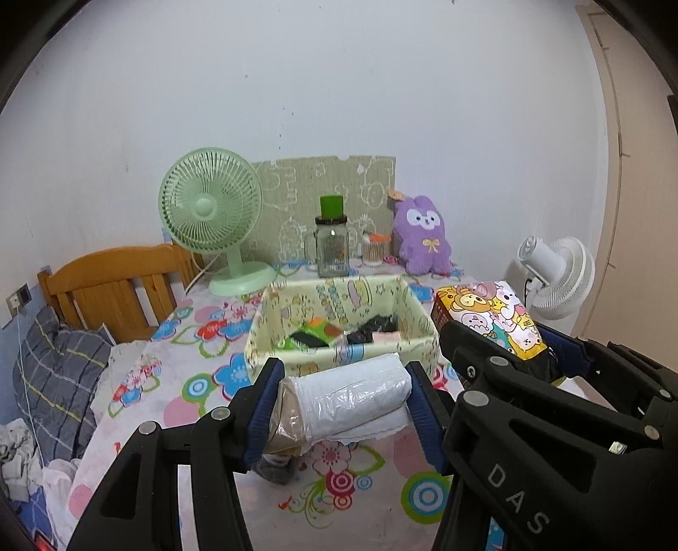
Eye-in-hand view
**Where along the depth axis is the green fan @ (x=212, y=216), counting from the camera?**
426 mm

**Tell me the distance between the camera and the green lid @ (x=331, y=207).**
542 mm

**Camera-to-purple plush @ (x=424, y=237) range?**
598 mm

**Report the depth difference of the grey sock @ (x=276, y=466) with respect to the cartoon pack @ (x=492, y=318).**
78 mm

